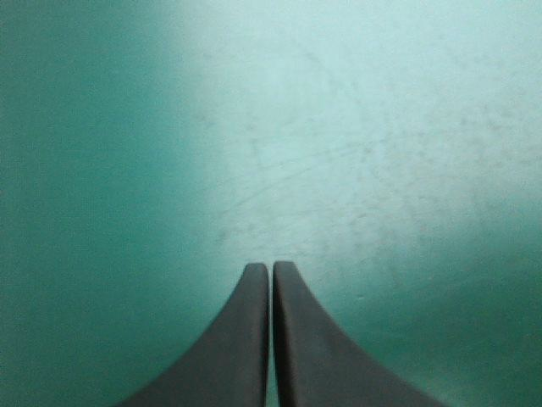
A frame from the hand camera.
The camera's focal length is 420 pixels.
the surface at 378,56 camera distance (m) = 0.304
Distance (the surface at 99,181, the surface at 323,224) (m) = 0.140
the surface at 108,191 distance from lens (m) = 0.255
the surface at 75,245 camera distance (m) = 0.242
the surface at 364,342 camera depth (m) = 0.236
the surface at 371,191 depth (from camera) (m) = 0.272
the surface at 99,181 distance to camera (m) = 0.257
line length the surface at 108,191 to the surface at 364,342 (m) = 0.174
